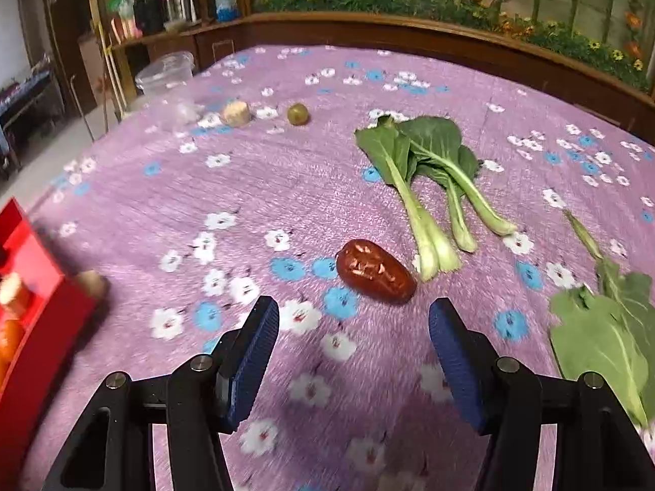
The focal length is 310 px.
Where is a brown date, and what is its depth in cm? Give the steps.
Location: (366, 268)
Edges: (339, 252), (412, 294)
Apparent size = sqrt((412 - 339)^2 + (294 - 252)^2) = 84 px
Real size: about 4.8 cm
Depth = focal length * real size / apparent size = 310 * 4.8 / 84 = 17.7 cm
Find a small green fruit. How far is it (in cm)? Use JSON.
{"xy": [296, 114], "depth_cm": 31.7}
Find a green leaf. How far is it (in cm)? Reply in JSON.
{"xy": [588, 341], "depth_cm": 14.1}
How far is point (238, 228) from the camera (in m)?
0.22
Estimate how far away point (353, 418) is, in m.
0.13
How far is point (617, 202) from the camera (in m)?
0.25
